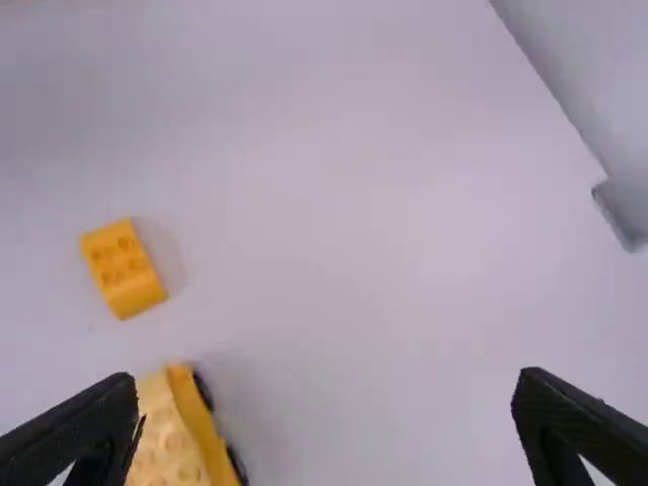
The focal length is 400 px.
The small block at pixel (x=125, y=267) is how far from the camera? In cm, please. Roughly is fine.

24 centimeters

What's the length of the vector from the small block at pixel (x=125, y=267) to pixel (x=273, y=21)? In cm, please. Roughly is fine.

24 centimeters

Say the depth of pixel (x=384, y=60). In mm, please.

350 millimeters

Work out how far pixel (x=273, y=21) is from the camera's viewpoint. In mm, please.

339 millimeters

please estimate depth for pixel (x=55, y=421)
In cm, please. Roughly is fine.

7 centimeters

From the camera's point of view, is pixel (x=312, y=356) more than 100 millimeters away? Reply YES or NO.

YES

